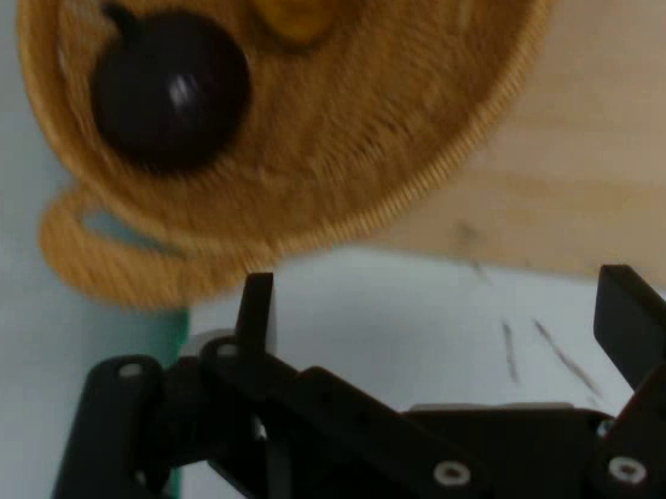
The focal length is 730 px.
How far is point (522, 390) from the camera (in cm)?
33.7
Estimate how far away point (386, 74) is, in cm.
37.7
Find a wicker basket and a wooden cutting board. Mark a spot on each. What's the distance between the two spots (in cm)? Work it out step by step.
Wicker basket: pixel (363, 121), depth ≈ 37.5 cm
Wooden cutting board: pixel (583, 184), depth ≈ 34.1 cm
Difference across the image ≈ 10.5 cm
Depth difference = 37.5 − 34.1 = 3.4 cm
Straight-line distance = √(difference across the image² + depth difference²) = √(10.5² + 3.4²) = 11.0 cm
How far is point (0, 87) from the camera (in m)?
0.465
